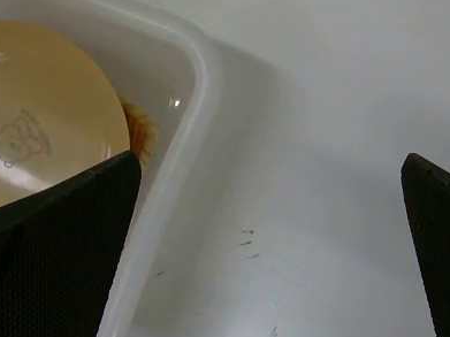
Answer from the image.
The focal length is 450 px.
[request] Could you work out how far sideways the hand needs to shift to line up with the woven basket dish @ (143, 129)? Report lengths in centimetres.
[reply] 11 cm to the left.
[request] Along the tool's pointing axis, how far past the tip is the woven basket dish @ (143, 129)? Report lengths in centimetres.
[reply] 13 cm.
